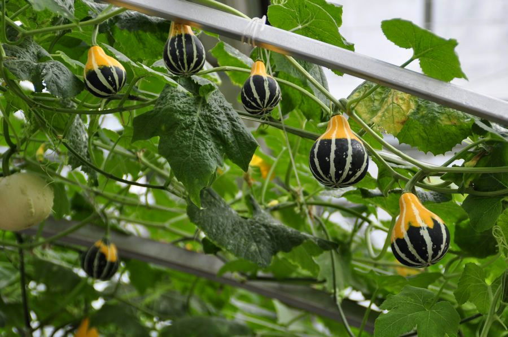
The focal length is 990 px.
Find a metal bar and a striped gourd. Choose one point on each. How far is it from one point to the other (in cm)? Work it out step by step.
Metal bar: pixel (209, 271), depth ≈ 213.1 cm
Striped gourd: pixel (418, 234), depth ≈ 120.9 cm
Offset across the image ≈ 33.1 cm
Depth offset = 213.1 − 120.9 = 92.2 cm
Straight-line distance = √(offset across the image² + depth offset²) = √(33.1² + 92.2²) = 98.0 cm
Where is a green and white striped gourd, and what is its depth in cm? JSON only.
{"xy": [338, 156], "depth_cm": 120.1}
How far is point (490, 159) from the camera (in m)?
1.351
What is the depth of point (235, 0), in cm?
258.1
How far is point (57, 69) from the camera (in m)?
1.328
